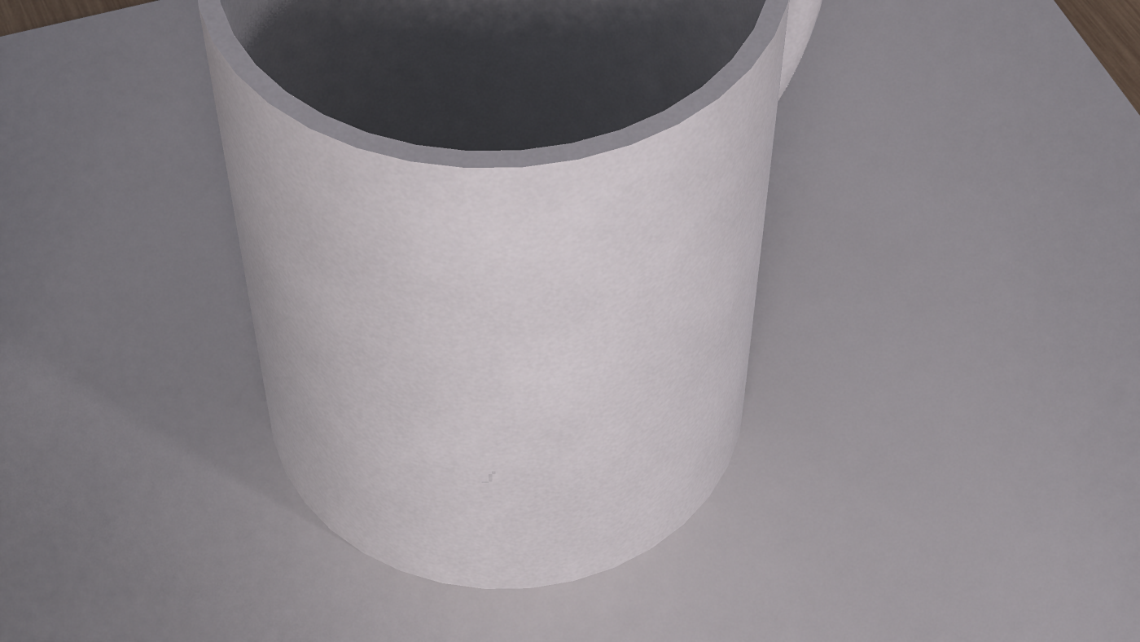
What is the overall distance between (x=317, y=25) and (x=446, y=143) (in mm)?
45

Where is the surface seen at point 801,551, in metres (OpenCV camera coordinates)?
(0.038, 0.038, 0.350)

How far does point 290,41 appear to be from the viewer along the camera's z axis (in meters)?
0.33

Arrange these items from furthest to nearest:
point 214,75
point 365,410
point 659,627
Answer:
1. point 659,627
2. point 365,410
3. point 214,75

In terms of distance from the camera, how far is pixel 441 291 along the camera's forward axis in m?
0.29

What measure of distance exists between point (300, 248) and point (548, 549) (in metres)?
0.07

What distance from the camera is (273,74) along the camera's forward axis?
0.33m

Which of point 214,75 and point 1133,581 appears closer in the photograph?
point 214,75

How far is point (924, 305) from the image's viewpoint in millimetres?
383

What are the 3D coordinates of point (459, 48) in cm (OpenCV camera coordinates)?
(-1.9, -4.6, 36.0)

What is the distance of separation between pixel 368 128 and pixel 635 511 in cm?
8.2

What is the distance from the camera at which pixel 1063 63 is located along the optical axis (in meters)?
0.42

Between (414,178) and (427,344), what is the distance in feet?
0.11

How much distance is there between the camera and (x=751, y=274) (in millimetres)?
326

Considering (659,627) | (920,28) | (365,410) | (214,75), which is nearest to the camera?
(214,75)

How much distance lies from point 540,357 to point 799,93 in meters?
0.14

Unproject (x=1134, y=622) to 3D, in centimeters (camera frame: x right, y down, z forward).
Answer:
(9.1, 4.9, 34.1)

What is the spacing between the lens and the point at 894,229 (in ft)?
1.30

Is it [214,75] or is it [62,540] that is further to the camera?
[62,540]

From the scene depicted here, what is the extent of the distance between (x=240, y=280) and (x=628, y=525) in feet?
0.30

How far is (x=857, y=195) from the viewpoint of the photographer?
15.76 inches

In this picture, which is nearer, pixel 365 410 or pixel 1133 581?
pixel 365 410

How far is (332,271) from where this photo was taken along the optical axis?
0.29 m
